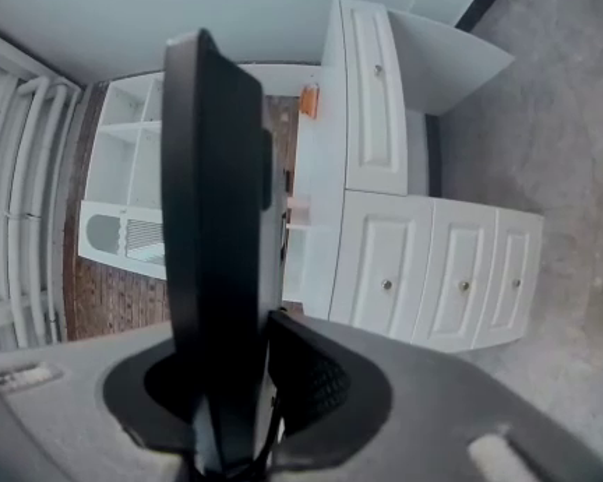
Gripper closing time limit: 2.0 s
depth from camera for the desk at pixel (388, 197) 46.4 centimetres.
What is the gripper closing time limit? 2.0 s
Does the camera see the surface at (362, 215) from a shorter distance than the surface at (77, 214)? Yes.
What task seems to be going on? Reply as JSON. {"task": "unclear, possibly handling something around the white drawers and shelves"}
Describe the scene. A wrist or gripper camera looks past a large dark gripper part at white furniture with panelled fronts and round knobs. A small orange object rests on a white surface, and a white shelf unit stands on a brown wood-look floor. White pipes run along the left side, and a grey floor or surface is on the right.
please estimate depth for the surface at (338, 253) 46.7 centimetres.
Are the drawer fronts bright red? No, they're white.
